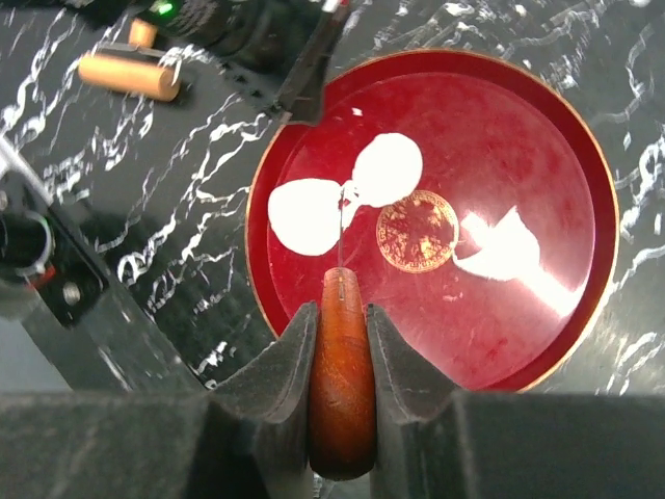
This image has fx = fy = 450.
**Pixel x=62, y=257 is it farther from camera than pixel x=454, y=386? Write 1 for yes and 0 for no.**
1

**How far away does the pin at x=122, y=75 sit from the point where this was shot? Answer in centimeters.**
46.5 cm

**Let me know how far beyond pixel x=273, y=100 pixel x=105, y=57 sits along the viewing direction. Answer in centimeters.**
15.4 cm

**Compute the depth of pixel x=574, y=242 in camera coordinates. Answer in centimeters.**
34.7 cm

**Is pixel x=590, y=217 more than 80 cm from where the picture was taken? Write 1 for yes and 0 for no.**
0

